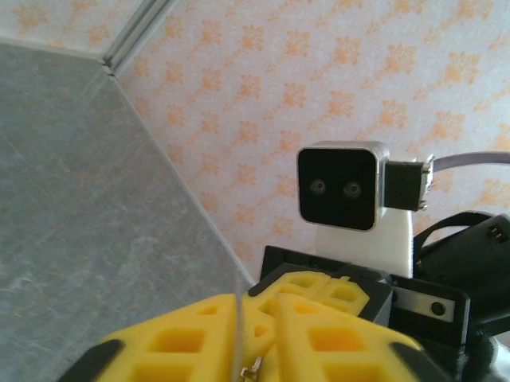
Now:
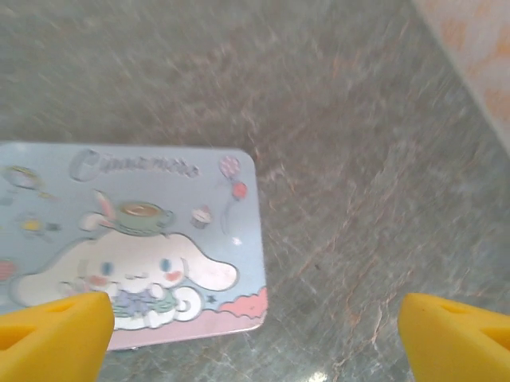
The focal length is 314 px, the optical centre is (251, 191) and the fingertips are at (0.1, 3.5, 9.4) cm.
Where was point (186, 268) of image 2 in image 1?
out of view
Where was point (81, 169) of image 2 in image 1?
out of view
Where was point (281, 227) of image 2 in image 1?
[29, 332]
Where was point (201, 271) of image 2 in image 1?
out of view
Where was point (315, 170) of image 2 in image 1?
[64, 271]
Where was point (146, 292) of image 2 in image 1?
out of view
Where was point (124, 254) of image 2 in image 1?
out of view
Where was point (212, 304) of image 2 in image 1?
out of view
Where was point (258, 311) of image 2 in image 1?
out of view
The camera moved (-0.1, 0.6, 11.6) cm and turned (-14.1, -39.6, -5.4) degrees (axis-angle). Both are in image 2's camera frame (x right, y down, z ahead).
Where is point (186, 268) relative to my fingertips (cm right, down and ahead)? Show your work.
Match in image 1: out of view, so can't triangulate
Depth by eye ≈ 20.4 cm
Right of the camera = (x - centre x) * depth / focal length = (186 - 251) * 20.4 / 314 = -4.2 cm
Down from the camera = (y - centre y) * depth / focal length = (268 - 191) * 20.4 / 314 = 5.0 cm
Offset = (right, down, depth) - fingertips = (-4.2, 5.0, 20.4) - (0.1, 3.5, 9.4) = (-4.3, 1.5, 11.0) cm
Between the fingers? no
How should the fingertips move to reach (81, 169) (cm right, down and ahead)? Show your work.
Match in image 1: out of view, so can't triangulate
Depth by eye ≈ 20.2 cm
Right of the camera = (x - centre x) * depth / focal length = (81 - 251) * 20.2 / 314 = -10.9 cm
Down from the camera = (y - centre y) * depth / focal length = (169 - 191) * 20.2 / 314 = -1.4 cm
Offset = (right, down, depth) - fingertips = (-10.9, -1.4, 20.2) - (0.1, 3.5, 9.4) = (-11.0, -4.9, 10.8) cm
Between the fingers? no
